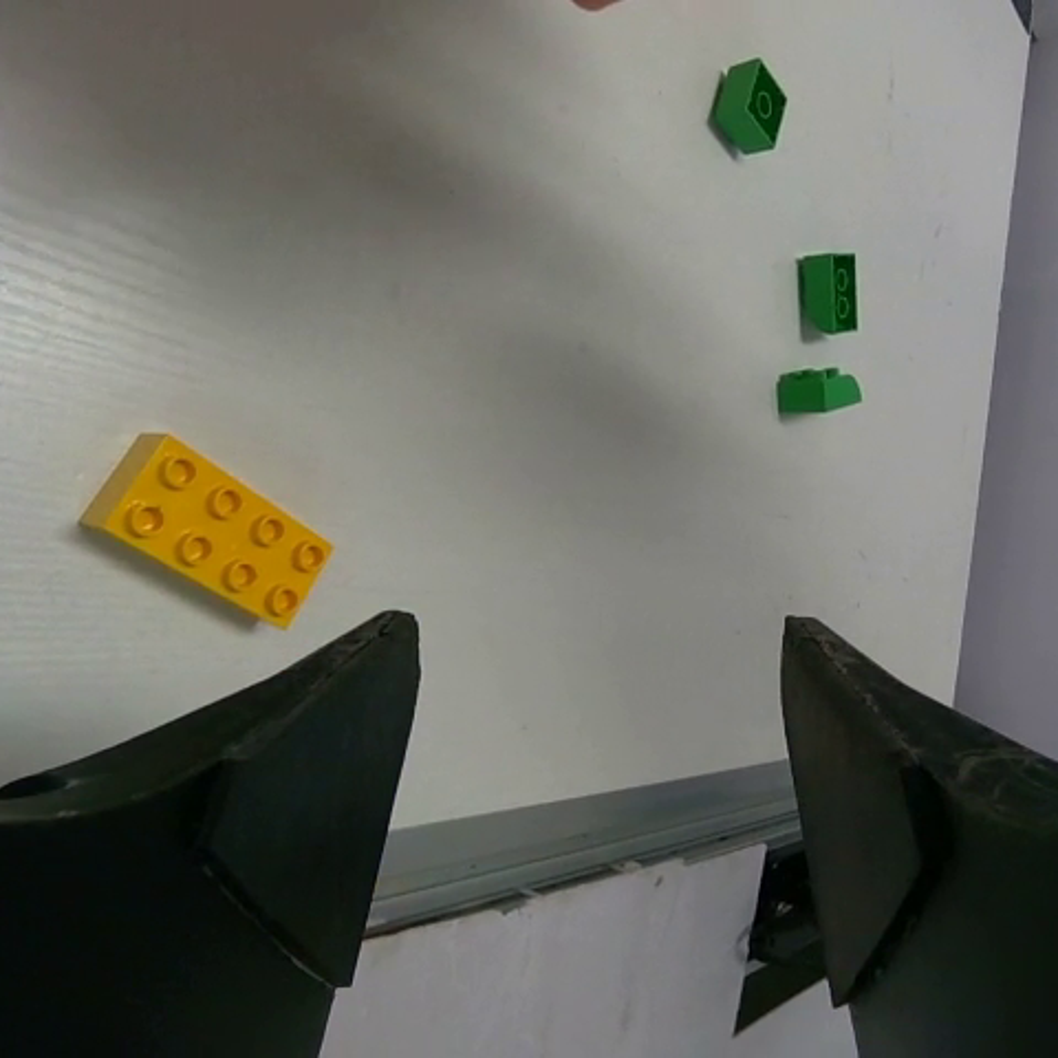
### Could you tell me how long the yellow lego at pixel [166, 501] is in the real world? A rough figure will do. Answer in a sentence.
In the real world, the longest dimension of the yellow lego at pixel [166, 501] is about 0.07 m.

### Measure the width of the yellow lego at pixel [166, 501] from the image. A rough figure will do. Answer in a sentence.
From the image, the width of the yellow lego at pixel [166, 501] is estimated at 0.03 m.

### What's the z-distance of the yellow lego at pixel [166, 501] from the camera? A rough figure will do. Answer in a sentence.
Along the camera's viewing axis, the yellow lego at pixel [166, 501] is 0.24 m out.

